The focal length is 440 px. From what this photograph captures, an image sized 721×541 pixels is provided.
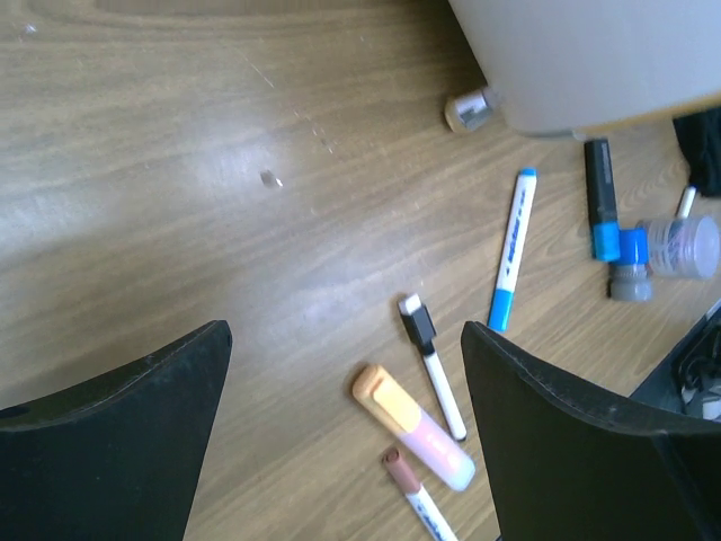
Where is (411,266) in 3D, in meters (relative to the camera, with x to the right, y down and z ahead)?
(0.030, -0.006, 0.278)

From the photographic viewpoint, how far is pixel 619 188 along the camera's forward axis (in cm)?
41.5

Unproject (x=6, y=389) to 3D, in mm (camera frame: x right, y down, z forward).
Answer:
(-139, 44, 169)

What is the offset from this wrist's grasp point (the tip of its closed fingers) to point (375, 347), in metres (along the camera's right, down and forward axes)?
(0.014, 0.024, 0.116)

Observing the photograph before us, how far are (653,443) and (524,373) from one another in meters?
0.045

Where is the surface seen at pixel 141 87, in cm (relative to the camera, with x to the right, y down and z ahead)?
(-9.7, -8.2, 19.1)

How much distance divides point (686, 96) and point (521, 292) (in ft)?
0.618

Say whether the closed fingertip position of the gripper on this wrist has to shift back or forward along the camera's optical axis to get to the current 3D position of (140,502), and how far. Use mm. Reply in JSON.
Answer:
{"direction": "back", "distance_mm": 58}

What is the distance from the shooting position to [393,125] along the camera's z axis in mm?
267

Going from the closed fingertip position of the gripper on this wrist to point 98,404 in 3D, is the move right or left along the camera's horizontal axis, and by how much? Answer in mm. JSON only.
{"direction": "left", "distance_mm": 42}

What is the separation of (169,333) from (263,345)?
0.151 feet

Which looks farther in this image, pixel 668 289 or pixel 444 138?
pixel 668 289

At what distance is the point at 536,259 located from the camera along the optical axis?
1.143 ft

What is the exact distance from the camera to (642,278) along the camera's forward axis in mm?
388

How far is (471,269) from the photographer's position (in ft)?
1.011

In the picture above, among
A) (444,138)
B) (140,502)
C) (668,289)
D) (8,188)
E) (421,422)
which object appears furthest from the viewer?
(668,289)

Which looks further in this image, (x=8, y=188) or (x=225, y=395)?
(x=225, y=395)

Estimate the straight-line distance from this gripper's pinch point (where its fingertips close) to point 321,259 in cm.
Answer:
9.9

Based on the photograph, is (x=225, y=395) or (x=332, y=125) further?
(x=332, y=125)

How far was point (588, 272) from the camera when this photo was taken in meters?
0.391

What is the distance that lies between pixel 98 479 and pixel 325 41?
232 mm

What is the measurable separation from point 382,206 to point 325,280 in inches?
2.28

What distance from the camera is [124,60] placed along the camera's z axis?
187 millimetres

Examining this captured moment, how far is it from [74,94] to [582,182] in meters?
0.369

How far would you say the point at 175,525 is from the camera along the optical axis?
10.7cm

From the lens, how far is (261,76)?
221mm

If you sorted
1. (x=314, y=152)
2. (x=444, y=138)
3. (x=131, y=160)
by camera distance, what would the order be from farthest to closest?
1. (x=444, y=138)
2. (x=314, y=152)
3. (x=131, y=160)
